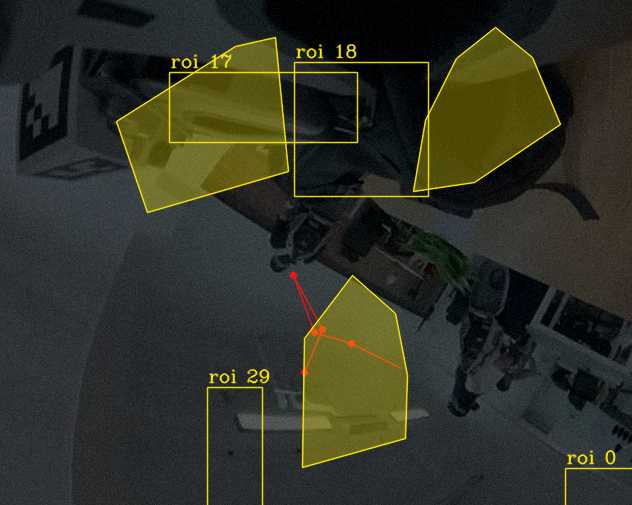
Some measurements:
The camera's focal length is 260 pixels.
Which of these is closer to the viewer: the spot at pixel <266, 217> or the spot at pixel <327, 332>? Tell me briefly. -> The spot at pixel <266, 217>, by the look of it.
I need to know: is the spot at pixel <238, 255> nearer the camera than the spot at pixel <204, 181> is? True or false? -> False
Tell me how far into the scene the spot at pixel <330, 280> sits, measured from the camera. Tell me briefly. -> That's 4.06m.
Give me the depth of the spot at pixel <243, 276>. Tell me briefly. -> That's 3.57m.
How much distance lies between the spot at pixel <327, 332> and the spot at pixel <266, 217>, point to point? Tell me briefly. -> Estimated: 2.16m.
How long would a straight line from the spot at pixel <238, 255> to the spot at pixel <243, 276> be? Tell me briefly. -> It comes to 0.30m.
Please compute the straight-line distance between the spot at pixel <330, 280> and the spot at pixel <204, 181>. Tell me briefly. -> Looks like 2.21m.
